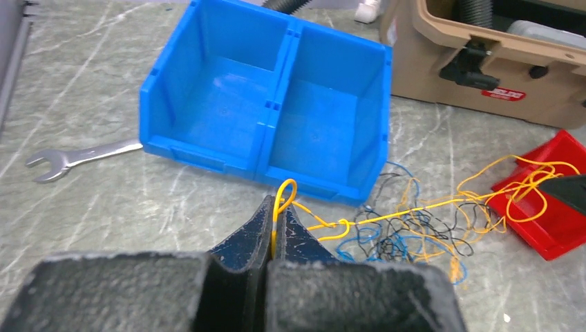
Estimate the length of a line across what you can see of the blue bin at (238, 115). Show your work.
Real size ≈ 30.0 cm
Edges: (153, 66), (387, 127)
Apparent size = sqrt((387 - 153)^2 + (127 - 66)^2) = 242 px
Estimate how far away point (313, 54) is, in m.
0.483
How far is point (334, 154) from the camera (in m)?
0.483
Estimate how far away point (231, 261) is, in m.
0.074
